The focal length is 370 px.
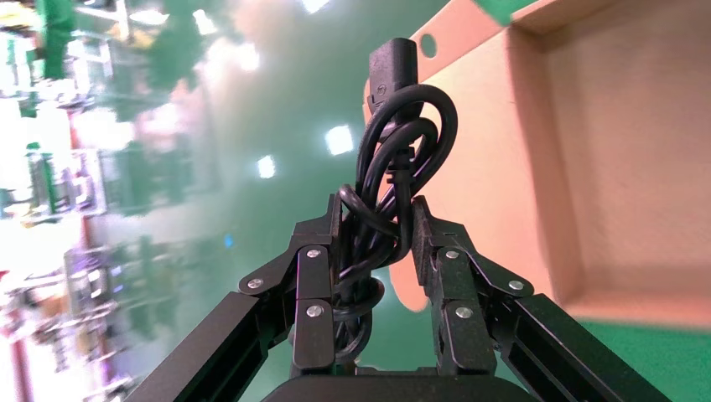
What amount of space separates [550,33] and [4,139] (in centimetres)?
423.7

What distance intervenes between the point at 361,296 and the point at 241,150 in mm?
621

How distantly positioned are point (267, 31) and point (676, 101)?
0.55 meters

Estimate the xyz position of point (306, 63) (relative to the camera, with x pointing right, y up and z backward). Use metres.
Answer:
(-0.074, 0.212, -0.542)

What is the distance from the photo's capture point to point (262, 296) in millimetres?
106

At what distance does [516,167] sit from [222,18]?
25.82 inches

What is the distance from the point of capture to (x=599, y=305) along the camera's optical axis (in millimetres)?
281

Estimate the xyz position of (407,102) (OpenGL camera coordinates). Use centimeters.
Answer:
(2.0, 4.1, -14.5)

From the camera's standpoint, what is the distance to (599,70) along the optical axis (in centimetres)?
28.7

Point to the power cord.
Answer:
(400, 159)

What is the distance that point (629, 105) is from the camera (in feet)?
0.91

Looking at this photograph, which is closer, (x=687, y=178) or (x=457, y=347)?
(x=457, y=347)

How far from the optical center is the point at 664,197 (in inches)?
10.59

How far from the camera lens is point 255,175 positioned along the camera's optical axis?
2.291 feet

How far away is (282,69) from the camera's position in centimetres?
58.5

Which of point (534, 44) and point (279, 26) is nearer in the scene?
point (534, 44)

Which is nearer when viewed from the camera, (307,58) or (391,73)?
(391,73)

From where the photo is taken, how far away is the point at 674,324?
0.24 m
